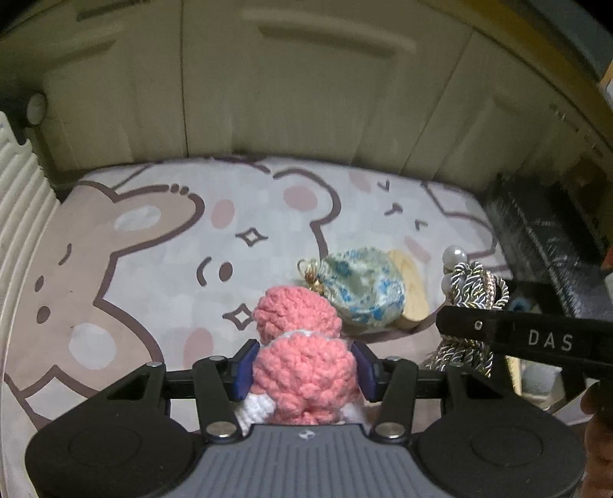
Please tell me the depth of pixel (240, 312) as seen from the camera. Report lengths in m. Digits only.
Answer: 0.25
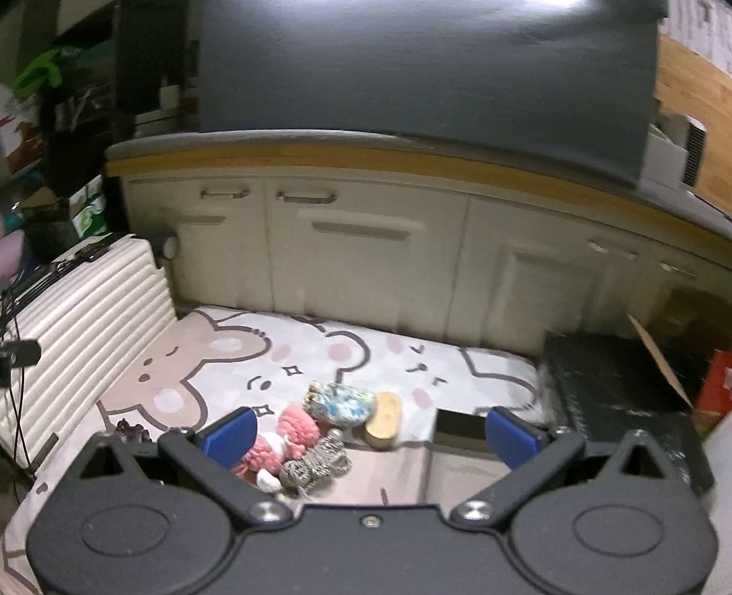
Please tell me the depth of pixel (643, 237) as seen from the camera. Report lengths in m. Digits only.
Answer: 0.41
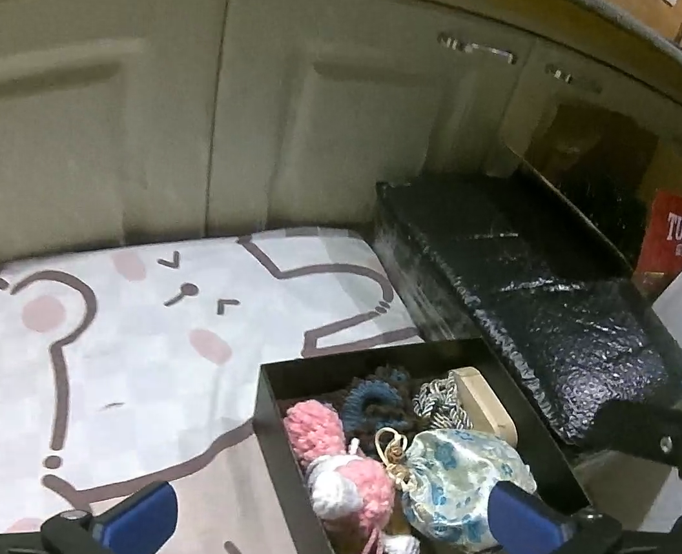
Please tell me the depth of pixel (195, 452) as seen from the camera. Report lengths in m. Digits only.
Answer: 0.30
